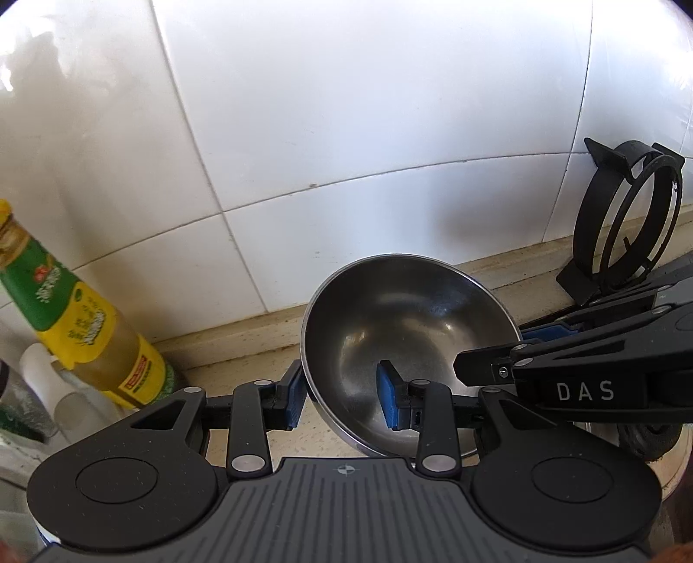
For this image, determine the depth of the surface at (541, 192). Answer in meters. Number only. 0.283
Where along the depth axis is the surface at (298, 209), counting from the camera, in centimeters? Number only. 24.1
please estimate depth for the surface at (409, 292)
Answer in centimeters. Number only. 18.4
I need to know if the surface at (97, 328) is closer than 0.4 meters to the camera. yes
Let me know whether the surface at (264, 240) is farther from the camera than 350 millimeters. no
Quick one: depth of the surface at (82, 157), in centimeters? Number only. 15.4
